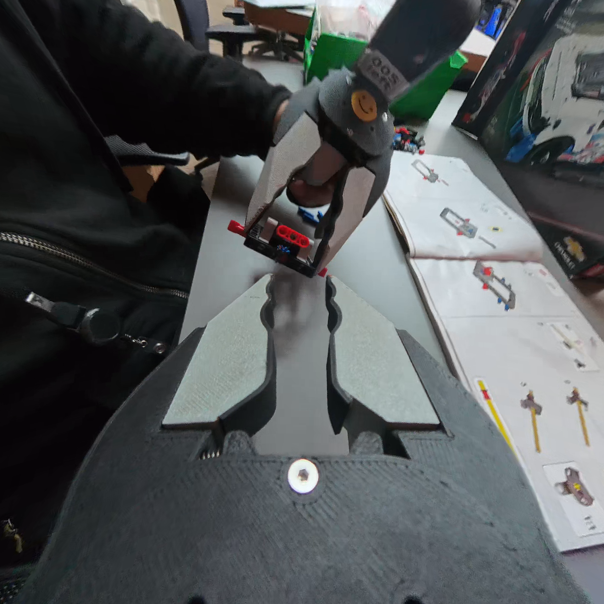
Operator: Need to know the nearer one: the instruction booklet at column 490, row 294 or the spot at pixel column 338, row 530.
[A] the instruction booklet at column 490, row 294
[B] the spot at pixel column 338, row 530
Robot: B
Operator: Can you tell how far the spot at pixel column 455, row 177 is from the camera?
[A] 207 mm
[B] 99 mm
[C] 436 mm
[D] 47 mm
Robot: C
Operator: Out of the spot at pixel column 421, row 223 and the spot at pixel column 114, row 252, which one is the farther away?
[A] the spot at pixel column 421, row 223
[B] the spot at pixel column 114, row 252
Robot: A
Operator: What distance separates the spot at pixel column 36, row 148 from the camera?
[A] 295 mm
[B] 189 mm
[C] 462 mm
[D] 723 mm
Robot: B
